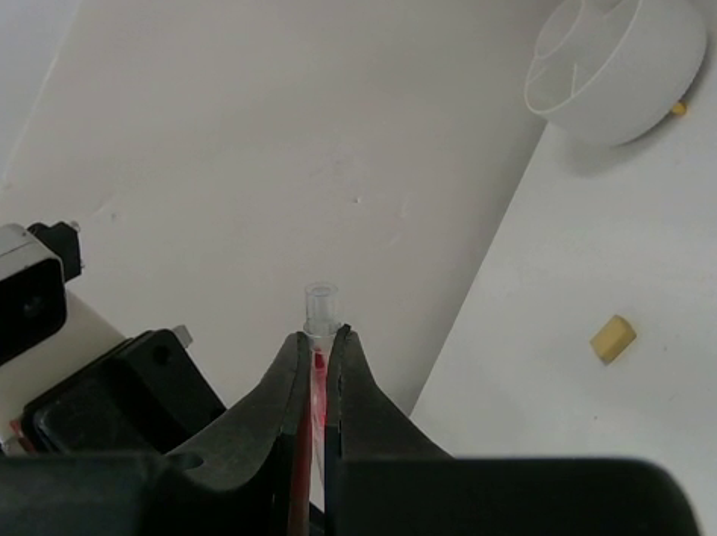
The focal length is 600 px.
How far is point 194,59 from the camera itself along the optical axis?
0.684 metres

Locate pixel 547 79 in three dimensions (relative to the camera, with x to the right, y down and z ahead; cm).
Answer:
(18.5, -18.4, 58.4)

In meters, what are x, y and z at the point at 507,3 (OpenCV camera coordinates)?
(0.187, -0.333, 0.752)

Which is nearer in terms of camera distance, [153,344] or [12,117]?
[153,344]

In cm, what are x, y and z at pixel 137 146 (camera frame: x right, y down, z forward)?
(-25.5, -14.0, 68.3)

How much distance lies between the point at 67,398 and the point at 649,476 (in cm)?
21.2

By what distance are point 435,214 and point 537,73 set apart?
0.742 feet

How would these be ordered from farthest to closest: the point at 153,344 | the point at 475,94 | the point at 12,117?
the point at 475,94 → the point at 12,117 → the point at 153,344

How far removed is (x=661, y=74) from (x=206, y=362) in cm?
56.9

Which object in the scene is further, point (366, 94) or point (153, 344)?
point (366, 94)

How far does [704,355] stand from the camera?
0.406 meters

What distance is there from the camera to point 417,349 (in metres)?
0.788

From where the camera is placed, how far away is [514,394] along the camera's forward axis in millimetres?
579

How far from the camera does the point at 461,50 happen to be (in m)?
0.748

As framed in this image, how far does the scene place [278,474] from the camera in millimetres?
68

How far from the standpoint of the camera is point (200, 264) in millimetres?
715

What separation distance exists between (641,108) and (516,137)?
265 millimetres

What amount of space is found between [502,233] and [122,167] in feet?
1.498

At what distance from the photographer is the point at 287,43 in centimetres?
70.3

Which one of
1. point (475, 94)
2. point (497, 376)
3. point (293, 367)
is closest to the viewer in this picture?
point (293, 367)

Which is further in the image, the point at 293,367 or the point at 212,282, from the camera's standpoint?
the point at 212,282

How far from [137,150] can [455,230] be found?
401 mm

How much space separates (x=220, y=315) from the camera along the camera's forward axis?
2.389 feet
